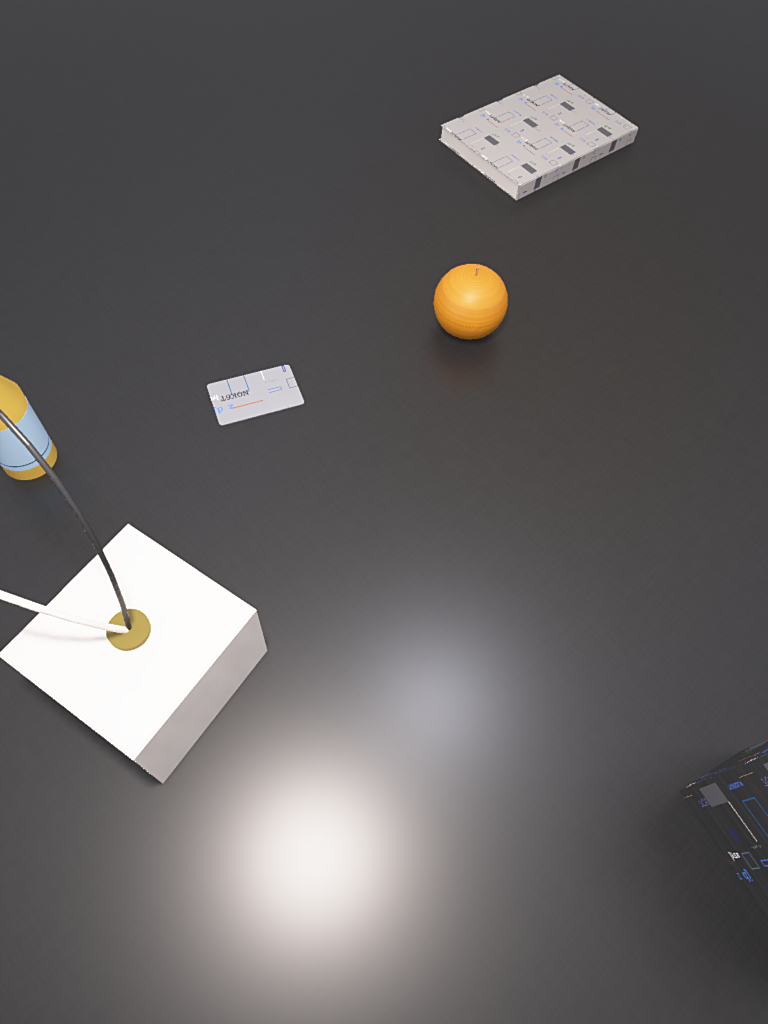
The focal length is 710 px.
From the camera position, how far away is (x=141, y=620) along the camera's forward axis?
488mm

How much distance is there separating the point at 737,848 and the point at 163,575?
0.450 metres

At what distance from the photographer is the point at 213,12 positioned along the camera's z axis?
42.29 inches

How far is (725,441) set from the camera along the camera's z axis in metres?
0.713

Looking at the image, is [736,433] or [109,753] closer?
[109,753]

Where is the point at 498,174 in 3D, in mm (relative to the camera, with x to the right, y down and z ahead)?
(143, -423, 891)

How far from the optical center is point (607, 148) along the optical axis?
3.061 feet

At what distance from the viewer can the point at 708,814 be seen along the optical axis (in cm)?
51.7

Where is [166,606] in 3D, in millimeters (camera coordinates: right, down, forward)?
(-153, 66, 500)

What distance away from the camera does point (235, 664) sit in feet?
1.726

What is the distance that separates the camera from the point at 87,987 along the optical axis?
0.461 metres

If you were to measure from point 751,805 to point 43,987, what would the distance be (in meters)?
0.474

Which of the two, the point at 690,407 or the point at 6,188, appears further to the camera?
the point at 6,188

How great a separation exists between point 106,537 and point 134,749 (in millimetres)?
232

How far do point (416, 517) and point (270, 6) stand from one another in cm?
91.9

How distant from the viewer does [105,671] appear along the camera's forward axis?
0.475m

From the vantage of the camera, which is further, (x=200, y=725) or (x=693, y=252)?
(x=693, y=252)
